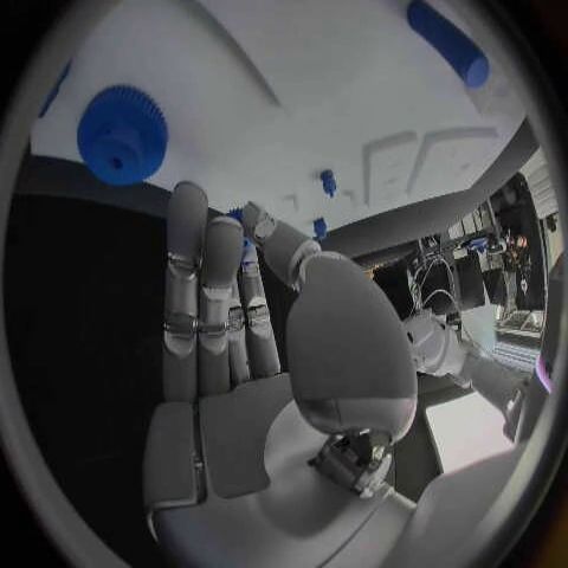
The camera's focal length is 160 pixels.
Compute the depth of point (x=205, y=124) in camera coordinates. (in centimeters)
7.5
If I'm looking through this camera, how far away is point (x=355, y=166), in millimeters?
133
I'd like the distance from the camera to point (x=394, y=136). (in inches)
3.6
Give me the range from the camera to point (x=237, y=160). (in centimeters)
11.0
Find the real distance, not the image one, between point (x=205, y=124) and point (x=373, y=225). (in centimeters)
35.6
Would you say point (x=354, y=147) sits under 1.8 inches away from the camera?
No
